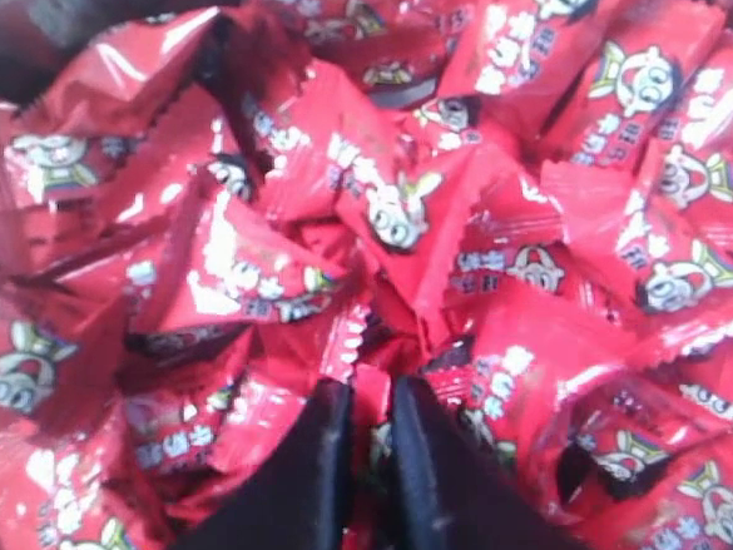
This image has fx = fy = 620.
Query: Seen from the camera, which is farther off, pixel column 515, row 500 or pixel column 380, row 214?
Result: pixel column 380, row 214
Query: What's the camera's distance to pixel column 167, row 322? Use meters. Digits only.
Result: 0.110
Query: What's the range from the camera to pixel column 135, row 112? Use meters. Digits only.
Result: 0.100
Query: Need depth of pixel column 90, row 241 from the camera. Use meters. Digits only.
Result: 0.109
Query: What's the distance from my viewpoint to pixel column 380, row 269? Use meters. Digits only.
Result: 0.113
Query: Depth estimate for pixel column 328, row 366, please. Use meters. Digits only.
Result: 0.114
